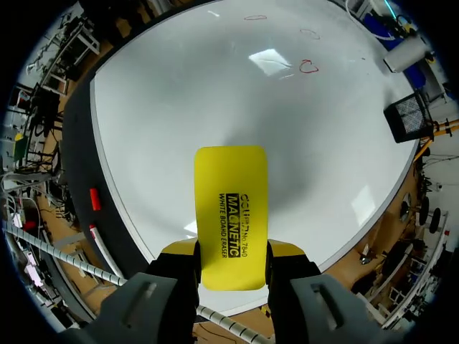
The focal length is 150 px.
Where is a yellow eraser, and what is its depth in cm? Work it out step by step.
Location: (230, 173)
Edge pixels: (196, 218), (267, 218)
Size in pixels = 267 - 196 = 71 px
Actual size ≈ 4.3 cm
Distance = focal length * actual size / size in pixels = 150 * 4.3 / 71 = 9.1 cm
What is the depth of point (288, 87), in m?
0.168
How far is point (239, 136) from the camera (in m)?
0.170
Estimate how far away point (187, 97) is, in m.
0.174
